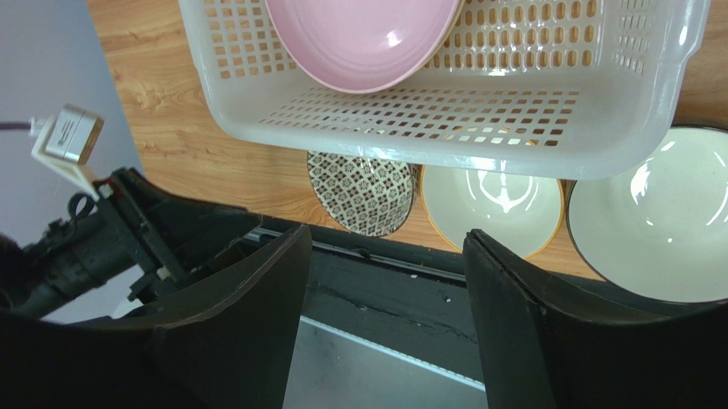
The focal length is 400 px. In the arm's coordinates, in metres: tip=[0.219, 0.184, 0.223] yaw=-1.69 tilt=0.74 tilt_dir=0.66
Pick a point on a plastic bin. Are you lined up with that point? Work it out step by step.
Plastic bin: pixel (541, 98)
Spot straight below the gripper: (480, 161)
Gap right in the image ≈ 0.016 m
Gap up in the image ≈ 0.028 m
Image right, in the arm's axes = (cos(yaw), sin(yaw)) = (cos(-1.69), sin(-1.69)) = (-0.119, -0.993)
Image up, in the arm's axes = (-sin(yaw), cos(yaw)) = (0.993, -0.119)
Move = gap right × image right + gap up × image up = 0.016 × (-0.119, -0.993) + 0.028 × (0.993, -0.119) = (0.026, -0.019) m
Target = tip + move = (0.219, 0.184) + (0.026, -0.019) = (0.245, 0.165) m
Distance to move = √(0.026² + (-0.019)²) = 0.032 m
Lined up (within 0.02 m)? 0.032 ≥ 0.02, so no
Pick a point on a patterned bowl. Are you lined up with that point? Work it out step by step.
Patterned bowl: pixel (364, 188)
Spot straight below the gripper: (480, 161)
Gap right in the image ≈ -0.117 m
Gap up in the image ≈ -0.056 m
Image right, in the arm's axes = (cos(yaw), sin(yaw)) = (cos(-1.69), sin(-1.69)) = (-0.119, -0.993)
Image up, in the arm's axes = (-sin(yaw), cos(yaw)) = (0.993, -0.119)
Move = gap right × image right + gap up × image up = -0.117 × (-0.119, -0.993) + (-0.056) × (0.993, -0.119) = (-0.042, 0.123) m
Target = tip + move = (0.219, 0.184) + (-0.042, 0.123) = (0.177, 0.307) m
Distance to move = √((-0.042)² + 0.123²) = 0.130 m
Lined up (within 0.02 m)? 0.130 ≥ 0.02, so no
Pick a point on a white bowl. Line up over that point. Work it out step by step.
White bowl: pixel (674, 221)
Spot straight below the gripper: (480, 161)
Gap right in the image ≈ 0.108 m
Gap up in the image ≈ -0.050 m
Image right, in the arm's axes = (cos(yaw), sin(yaw)) = (cos(-1.69), sin(-1.69)) = (-0.119, -0.993)
Image up, in the arm's axes = (-sin(yaw), cos(yaw)) = (0.993, -0.119)
Move = gap right × image right + gap up × image up = 0.108 × (-0.119, -0.993) + (-0.050) × (0.993, -0.119) = (-0.063, -0.101) m
Target = tip + move = (0.219, 0.184) + (-0.063, -0.101) = (0.156, 0.083) m
Distance to move = √((-0.063)² + (-0.101)²) = 0.119 m
Lined up to begin with (within 0.02 m)? 0.119 ≥ 0.02, so no
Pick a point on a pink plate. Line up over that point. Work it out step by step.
Pink plate: pixel (362, 20)
Spot straight below the gripper: (480, 161)
Gap right in the image ≈ -0.145 m
Gap up in the image ≈ 0.080 m
Image right, in the arm's axes = (cos(yaw), sin(yaw)) = (cos(-1.69), sin(-1.69)) = (-0.119, -0.993)
Image up, in the arm's axes = (-sin(yaw), cos(yaw)) = (0.993, -0.119)
Move = gap right × image right + gap up × image up = -0.145 × (-0.119, -0.993) + 0.080 × (0.993, -0.119) = (0.097, 0.134) m
Target = tip + move = (0.219, 0.184) + (0.097, 0.134) = (0.316, 0.318) m
Distance to move = √(0.097² + 0.134²) = 0.165 m
Lined up to begin with (within 0.02 m)? 0.165 ≥ 0.02, so no
